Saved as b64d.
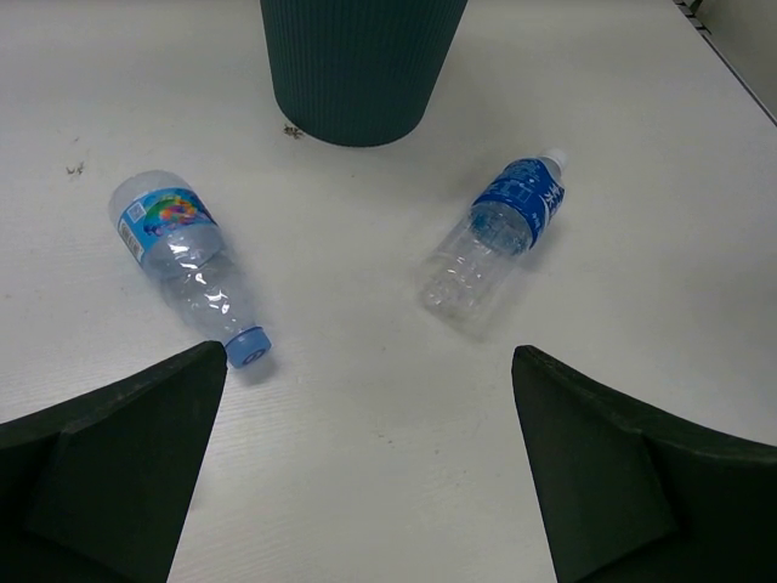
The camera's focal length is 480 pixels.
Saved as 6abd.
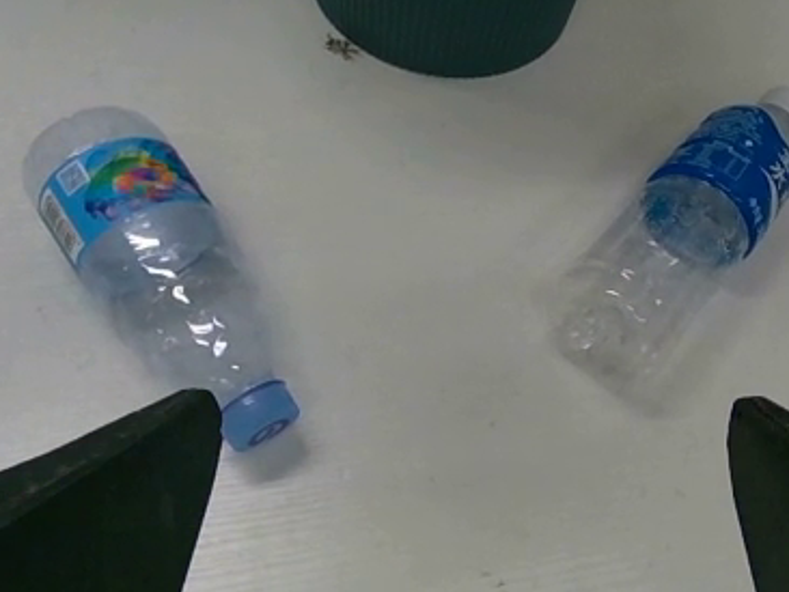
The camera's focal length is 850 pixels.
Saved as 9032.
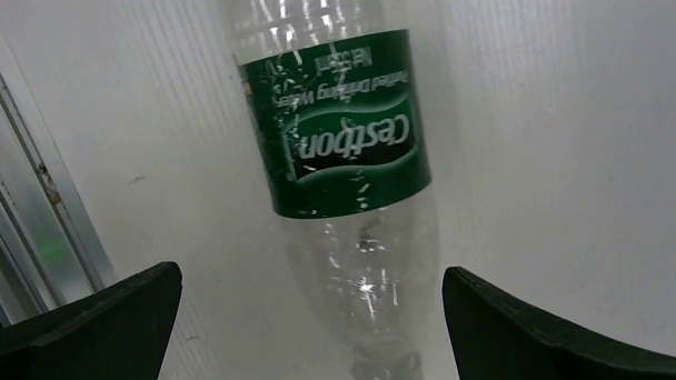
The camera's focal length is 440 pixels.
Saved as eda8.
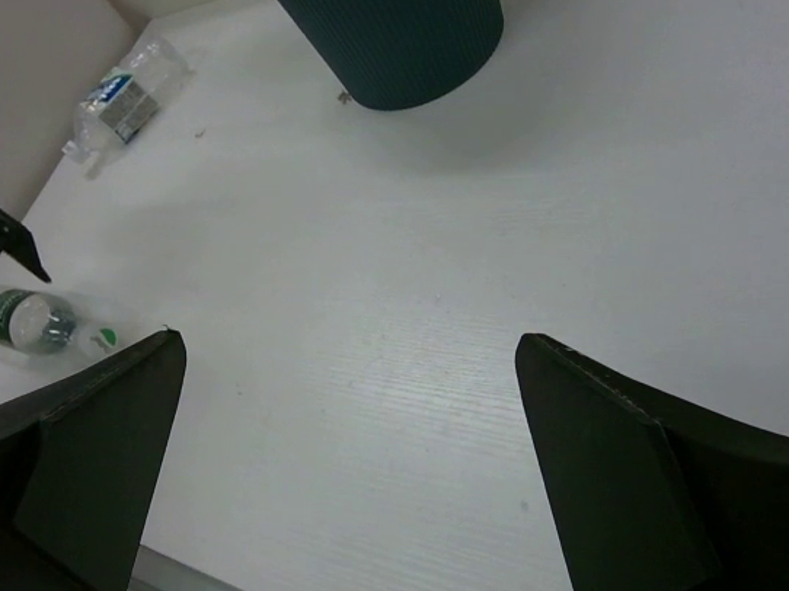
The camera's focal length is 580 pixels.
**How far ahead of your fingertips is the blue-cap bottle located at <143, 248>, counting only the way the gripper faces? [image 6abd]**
roughly 15.8 cm

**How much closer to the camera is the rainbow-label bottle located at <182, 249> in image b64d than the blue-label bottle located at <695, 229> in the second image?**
9.0 cm

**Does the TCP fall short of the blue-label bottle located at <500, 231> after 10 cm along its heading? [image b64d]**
yep

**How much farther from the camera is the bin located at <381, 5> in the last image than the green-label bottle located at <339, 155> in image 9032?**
28.5 cm

